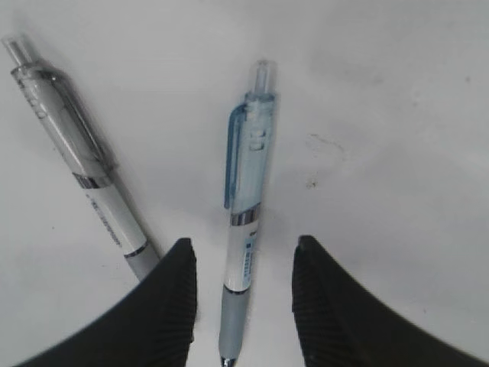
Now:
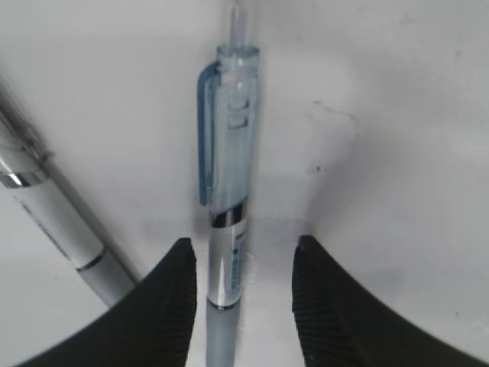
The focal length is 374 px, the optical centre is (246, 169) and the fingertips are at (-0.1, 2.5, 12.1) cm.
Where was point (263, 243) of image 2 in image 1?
[270, 242]
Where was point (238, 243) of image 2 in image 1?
[251, 239]
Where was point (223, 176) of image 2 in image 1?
[243, 185]
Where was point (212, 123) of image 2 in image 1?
[237, 147]
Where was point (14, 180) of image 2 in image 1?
[88, 182]
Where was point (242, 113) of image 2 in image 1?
[260, 140]
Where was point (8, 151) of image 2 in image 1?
[86, 160]
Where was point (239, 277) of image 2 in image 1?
[250, 267]
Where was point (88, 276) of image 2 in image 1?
[133, 262]
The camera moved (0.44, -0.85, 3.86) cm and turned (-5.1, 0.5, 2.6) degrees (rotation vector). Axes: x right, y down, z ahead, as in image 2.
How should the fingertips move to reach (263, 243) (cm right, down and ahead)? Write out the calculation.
Match in image 1: (270, 242)
Lens distortion: small
With the camera's turn undone = (270, 242) rotated by (5.1, -0.5, -2.6) degrees = (269, 207)
Disparity in y = 207 − 243 = -36 px
Pixels from centre = 207 − 169 = 38 px
Depth = (focal length × move down − pixels from centre × move ahead) ÷ disparity = (374 × (-0.85) − 38 × 3.86) ÷ (-36) = (-317.9 − 146.68) ÷ (-36) = -464.58 ÷ (-36) = 12.9 cm
Right of the camera = (x − centre x) × depth ÷ focal length = (263 − 246) × 12.9 ÷ 374 = 0.6 cm
Down from the camera = (y − centre y) × depth ÷ focal length = (243 − 169) × 12.9 ÷ 374 = 2.6 cm
From the fingertips = (right, down, depth) − fingertips = (0.6, 2.6, 12.9) − (-0.1, 2.5, 12.1) = (0.7, 0.1, 0.8) cm
Between the fingers? maybe
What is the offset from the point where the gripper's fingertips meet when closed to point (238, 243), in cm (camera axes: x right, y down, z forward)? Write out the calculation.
Match in image 1: (251, 239)
Lens distortion: small
With the camera's turn undone = (251, 239) rotated by (5.1, -0.5, -2.6) degrees = (250, 205)
Disparity in y = 205 − 243 = -38 px
Pixels from centre = 205 − 169 = 36 px
Depth = (focal length × move down − pixels from centre × move ahead) ÷ disparity = (374 × (-0.85) − 36 × 3.86) ÷ (-38) = (-317.9 − 138.96) ÷ (-38) = -456.86 ÷ (-38) = 12.0 cm
Right of the camera = (x − centre x) × depth ÷ focal length = (238 − 246) × 12.0 ÷ 374 = -0.3 cm
Down from the camera = (y − centre y) × depth ÷ focal length = (243 − 169) × 12.0 ÷ 374 = 2.4 cm
From the fingertips = (right, down, depth) − fingertips = (-0.3, 2.4, 12.0) − (-0.1, 2.5, 12.1) = (-0.2, -0.1, -0.1) cm
Between the fingers? yes
